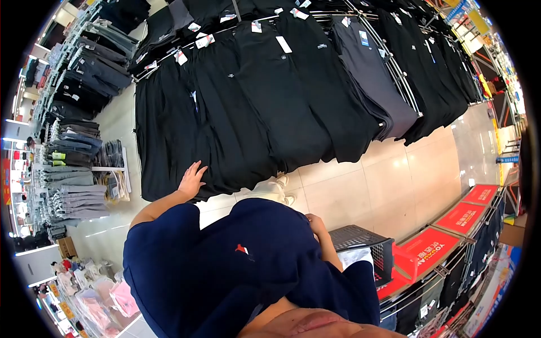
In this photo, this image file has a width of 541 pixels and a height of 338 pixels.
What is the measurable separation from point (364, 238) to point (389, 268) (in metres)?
0.305

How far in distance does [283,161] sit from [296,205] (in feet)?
2.889

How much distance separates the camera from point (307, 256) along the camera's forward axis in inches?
12.65

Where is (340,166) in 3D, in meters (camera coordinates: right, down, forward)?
(0.641, -0.022, 1.449)

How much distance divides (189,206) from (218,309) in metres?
0.229

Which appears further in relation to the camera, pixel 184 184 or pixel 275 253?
pixel 184 184

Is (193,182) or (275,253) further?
(193,182)

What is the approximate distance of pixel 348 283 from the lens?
0.861 ft

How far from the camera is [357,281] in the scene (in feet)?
0.879

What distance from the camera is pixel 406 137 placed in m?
0.891

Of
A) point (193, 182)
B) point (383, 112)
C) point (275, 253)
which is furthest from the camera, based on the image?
point (383, 112)

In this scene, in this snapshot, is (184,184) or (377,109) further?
(377,109)

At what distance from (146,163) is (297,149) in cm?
71.9

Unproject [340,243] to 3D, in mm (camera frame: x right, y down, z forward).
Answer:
(510, 525, 1078)

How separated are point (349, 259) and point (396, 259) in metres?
0.342

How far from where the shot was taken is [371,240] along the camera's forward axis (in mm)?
938

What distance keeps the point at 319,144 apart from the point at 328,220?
109.8 centimetres

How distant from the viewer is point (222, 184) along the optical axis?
67.7 cm

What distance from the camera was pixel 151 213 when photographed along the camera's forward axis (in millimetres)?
354

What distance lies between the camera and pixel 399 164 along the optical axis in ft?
4.541

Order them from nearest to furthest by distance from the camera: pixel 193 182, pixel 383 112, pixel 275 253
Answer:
1. pixel 275 253
2. pixel 193 182
3. pixel 383 112

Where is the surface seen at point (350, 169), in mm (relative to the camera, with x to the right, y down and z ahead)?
(740, 5, 1445)

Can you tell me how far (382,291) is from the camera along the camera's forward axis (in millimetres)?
855
